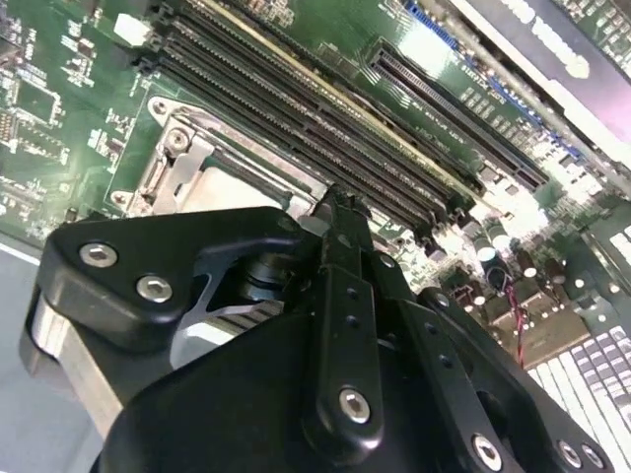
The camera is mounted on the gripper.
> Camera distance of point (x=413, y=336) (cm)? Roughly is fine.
Somewhere near 9 cm.
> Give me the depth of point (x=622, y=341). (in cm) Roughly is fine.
17 cm, roughly.
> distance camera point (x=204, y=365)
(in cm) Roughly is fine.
Roughly 7 cm.
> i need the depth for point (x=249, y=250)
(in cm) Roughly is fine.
10 cm or so.
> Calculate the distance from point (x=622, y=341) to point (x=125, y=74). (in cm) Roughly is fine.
~23 cm
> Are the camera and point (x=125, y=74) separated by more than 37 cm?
no
